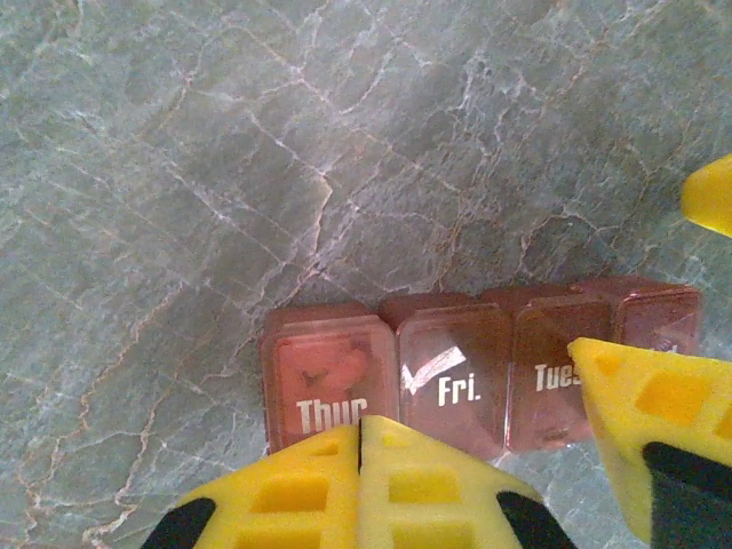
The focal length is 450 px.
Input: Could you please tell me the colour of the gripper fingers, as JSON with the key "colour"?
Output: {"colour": "yellow"}
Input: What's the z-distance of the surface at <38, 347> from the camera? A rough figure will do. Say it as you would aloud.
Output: Ten centimetres.
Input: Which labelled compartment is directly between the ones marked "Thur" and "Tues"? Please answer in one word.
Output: Fri
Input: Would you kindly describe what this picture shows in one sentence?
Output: A row of reddish translucent compartments labelled with days of the week lies on a grey-green veined surface, with yellow gripper fingers in the foreground.
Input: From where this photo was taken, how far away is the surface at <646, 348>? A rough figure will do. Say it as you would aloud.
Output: Eleven centimetres.
